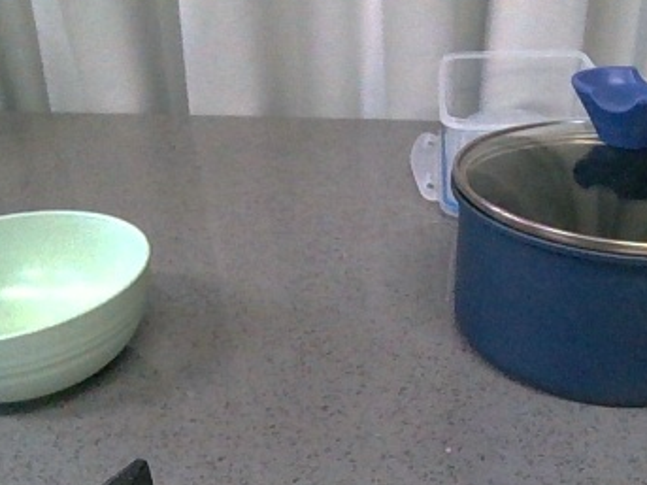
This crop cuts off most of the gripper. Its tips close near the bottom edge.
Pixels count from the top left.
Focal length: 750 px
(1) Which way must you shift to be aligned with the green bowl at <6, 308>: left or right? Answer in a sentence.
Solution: To line up with the green bowl at <6, 308>, the gripper must shift left.
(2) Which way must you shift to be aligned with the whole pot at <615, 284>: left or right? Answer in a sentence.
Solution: To line up with the whole pot at <615, 284>, the gripper must shift right.
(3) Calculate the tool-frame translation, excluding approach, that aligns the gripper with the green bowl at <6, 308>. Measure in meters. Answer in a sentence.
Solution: Aligning the claw with the green bowl at <6, 308> in the gripper's own frame takes 0.221m left and 0.136m down.
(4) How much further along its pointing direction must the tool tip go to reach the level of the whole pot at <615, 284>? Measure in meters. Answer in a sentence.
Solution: Along the tool axis, the whole pot at <615, 284> sits beyond the tool tip by 0.211m.
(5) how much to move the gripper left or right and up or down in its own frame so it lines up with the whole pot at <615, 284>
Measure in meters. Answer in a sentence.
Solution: The in-plane displacement from the gripper axis to the whole pot at <615, 284> amounts to 0.090m right and 0.081m down.
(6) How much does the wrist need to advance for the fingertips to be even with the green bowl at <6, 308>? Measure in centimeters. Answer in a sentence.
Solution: Measured along the approach axis, the fingertips are short of the green bowl at <6, 308> by 28.4cm.
